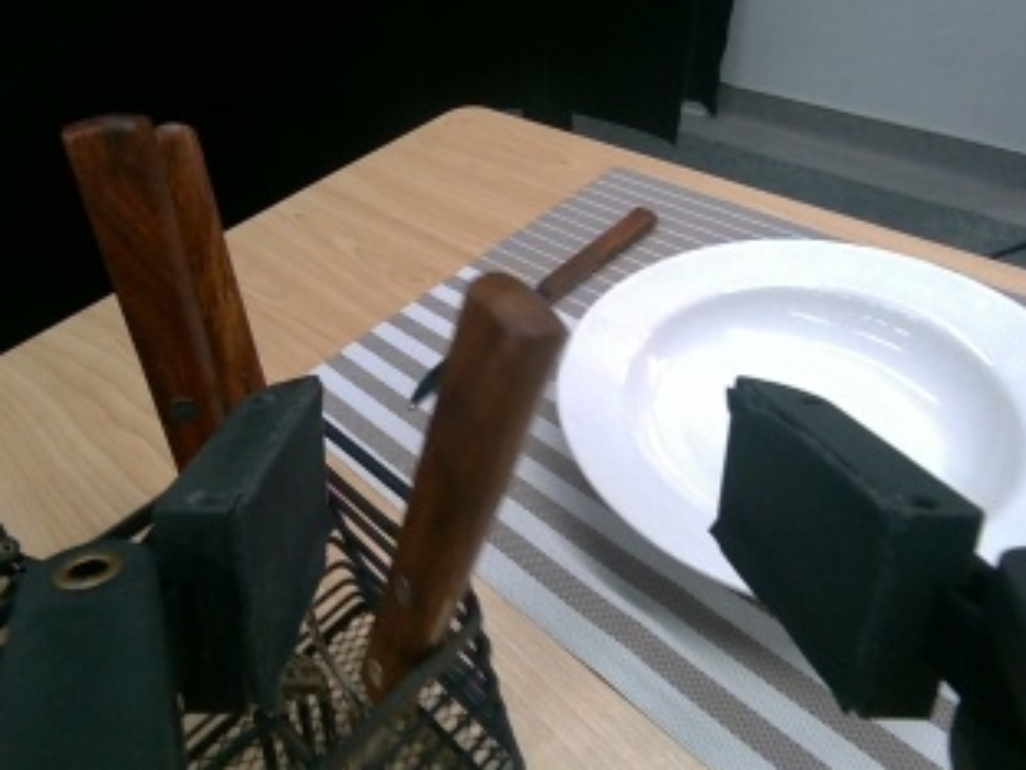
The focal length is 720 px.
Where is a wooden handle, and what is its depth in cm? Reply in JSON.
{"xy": [465, 472], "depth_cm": 10.9}
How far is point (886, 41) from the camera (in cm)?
152.9
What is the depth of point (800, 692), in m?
0.243
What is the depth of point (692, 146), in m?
1.823
